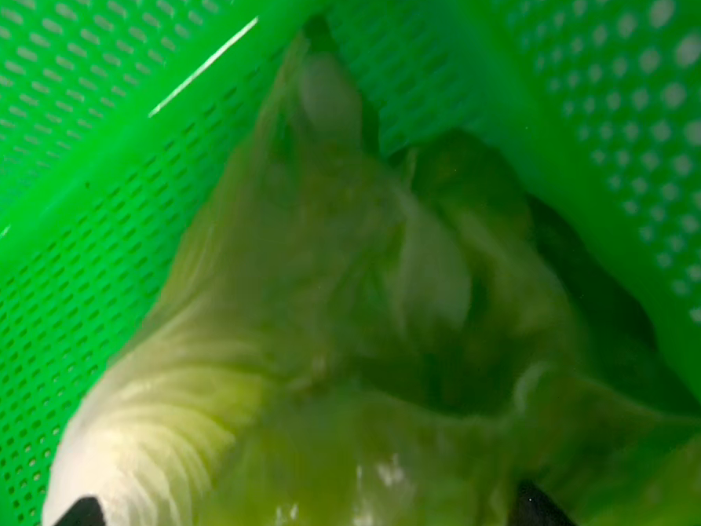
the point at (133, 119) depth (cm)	20.8
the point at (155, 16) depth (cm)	17.2
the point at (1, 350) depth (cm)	25.5
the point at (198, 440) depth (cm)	11.7
